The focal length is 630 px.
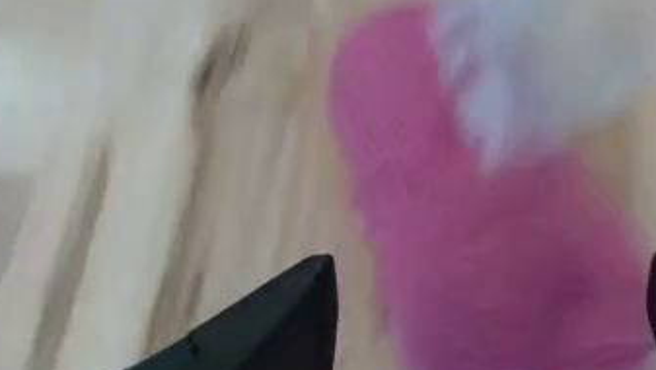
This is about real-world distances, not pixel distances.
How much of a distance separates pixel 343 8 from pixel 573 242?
0.354 ft

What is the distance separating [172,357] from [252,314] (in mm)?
13

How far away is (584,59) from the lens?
171 mm

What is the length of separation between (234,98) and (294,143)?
0.027 meters

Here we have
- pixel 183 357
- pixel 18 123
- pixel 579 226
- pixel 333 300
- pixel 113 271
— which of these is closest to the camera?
pixel 183 357

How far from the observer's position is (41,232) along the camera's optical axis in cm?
20.5

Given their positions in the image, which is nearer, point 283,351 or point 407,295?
point 283,351

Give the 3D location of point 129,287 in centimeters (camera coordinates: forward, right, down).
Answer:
(18.9, -5.4, 2.9)

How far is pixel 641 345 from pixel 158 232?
0.134 metres

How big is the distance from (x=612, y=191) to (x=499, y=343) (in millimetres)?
52

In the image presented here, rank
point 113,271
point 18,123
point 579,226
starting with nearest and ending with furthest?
point 579,226 < point 113,271 < point 18,123

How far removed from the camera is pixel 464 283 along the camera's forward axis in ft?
0.473

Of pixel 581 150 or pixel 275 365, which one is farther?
pixel 581 150

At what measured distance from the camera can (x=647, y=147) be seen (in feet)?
0.516

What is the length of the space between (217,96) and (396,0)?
6.4 centimetres

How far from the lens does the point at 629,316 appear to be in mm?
134

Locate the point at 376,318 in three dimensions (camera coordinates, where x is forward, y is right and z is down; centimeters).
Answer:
(16.3, 1.3, 3.4)

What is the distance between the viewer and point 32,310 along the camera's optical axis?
19.5cm

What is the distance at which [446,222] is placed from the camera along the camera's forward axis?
15.0 centimetres

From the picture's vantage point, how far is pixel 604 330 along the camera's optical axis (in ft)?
0.438

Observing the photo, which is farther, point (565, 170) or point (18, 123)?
point (18, 123)

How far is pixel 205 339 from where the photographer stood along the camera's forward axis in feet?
0.251

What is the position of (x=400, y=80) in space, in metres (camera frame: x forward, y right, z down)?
(0.169, 0.020, -0.028)
